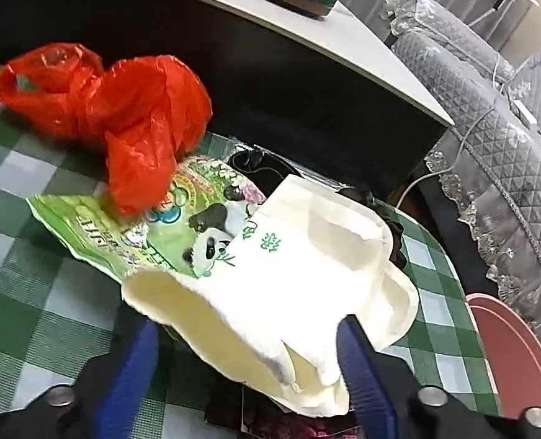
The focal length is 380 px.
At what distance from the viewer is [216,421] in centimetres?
14.4

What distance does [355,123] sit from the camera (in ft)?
0.95

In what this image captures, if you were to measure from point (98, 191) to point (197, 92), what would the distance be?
78 millimetres

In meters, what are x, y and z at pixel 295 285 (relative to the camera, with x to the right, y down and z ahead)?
(0.012, 0.032, 0.184)

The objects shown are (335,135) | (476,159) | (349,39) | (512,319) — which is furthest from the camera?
(476,159)

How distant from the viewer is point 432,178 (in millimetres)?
1056

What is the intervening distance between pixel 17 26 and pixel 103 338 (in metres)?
0.24

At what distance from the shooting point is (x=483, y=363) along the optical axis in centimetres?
25.5

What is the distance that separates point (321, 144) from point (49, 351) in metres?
0.24

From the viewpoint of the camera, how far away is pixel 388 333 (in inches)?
6.50

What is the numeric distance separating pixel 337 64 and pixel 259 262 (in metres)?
0.16

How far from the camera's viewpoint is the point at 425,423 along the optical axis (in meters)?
0.07

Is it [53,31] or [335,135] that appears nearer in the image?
[53,31]

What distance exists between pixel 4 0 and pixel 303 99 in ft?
0.80

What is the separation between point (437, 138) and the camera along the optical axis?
0.30 metres

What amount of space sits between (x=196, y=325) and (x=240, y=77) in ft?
0.65

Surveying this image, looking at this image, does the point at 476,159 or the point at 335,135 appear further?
the point at 476,159

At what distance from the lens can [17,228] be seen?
6.25 inches

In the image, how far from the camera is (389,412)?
2.83 inches

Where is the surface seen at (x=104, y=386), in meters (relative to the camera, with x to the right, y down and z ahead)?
(-0.036, 0.037, 0.073)

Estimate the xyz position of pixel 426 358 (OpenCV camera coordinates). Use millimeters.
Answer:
(107, 93, 233)

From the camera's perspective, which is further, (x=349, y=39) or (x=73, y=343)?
(x=349, y=39)

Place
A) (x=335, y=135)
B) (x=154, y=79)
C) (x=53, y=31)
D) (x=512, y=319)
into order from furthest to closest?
(x=512, y=319) → (x=335, y=135) → (x=53, y=31) → (x=154, y=79)
